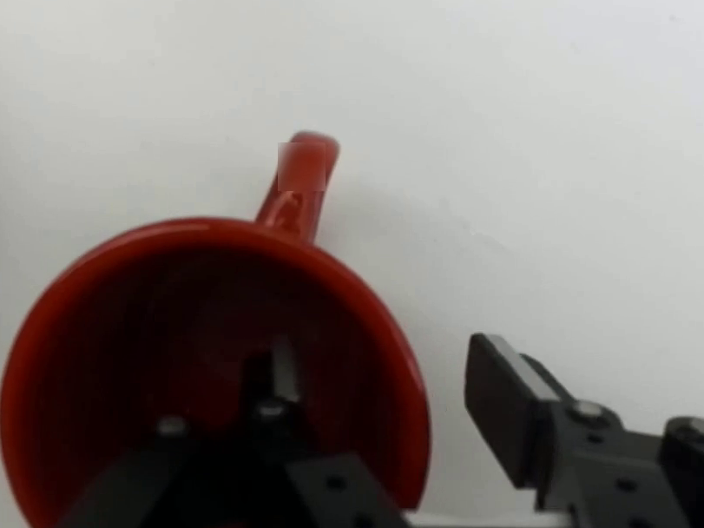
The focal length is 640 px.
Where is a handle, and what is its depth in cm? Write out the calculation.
Pixel: (310, 153)
Edge pixels: (275, 175), (324, 191)
Span in pixels = sqrt((324 - 275)^2 + (191 - 175)^2) = 52 px
Actual span ≈ 1.5 cm
Depth = focal length * actual span / span in pixels = 640 * 1.5 / 52 = 18.5 cm
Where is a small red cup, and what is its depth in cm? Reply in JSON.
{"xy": [179, 300], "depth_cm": 20.8}
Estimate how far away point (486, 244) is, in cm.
20.4
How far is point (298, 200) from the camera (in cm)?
18.2
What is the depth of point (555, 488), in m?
0.124
